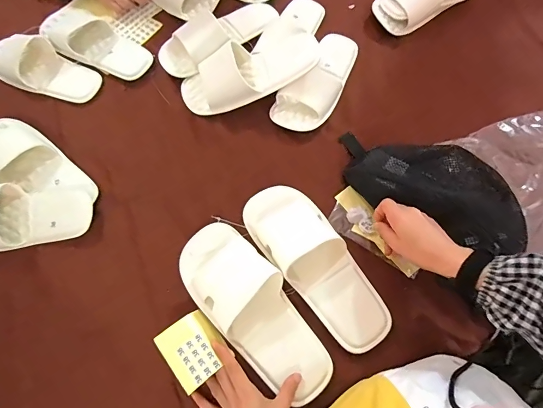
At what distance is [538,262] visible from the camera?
358 mm

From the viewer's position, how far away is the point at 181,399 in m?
0.460

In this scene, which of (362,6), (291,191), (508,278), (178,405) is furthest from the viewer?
(362,6)

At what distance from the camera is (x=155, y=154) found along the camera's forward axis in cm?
60.5

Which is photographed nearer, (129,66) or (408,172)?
(408,172)

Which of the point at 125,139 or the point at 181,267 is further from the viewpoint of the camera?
the point at 125,139

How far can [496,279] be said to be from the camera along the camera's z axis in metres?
0.379

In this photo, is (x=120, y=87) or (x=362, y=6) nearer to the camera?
(x=120, y=87)

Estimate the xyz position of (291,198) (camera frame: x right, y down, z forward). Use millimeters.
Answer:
(33, -9, 563)

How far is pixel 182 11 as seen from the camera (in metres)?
0.699

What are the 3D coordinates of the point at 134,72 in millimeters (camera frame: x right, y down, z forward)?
(-258, -248, 654)

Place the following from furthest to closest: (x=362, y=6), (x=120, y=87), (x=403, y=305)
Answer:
(x=362, y=6) > (x=120, y=87) > (x=403, y=305)

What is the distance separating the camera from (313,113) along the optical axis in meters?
0.611

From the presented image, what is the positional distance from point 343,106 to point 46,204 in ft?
1.742

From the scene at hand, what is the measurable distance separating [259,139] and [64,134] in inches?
13.47

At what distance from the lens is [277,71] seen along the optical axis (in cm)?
60.9

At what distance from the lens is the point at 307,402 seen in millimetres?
454

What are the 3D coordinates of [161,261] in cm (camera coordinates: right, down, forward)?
(-16.9, 8.8, 52.9)

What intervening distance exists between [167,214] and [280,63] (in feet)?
1.074

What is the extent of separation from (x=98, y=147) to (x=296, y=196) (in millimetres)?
356

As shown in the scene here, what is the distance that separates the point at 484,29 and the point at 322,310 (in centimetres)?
65.1

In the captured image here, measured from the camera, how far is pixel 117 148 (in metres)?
0.607

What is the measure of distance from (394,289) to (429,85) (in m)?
0.422
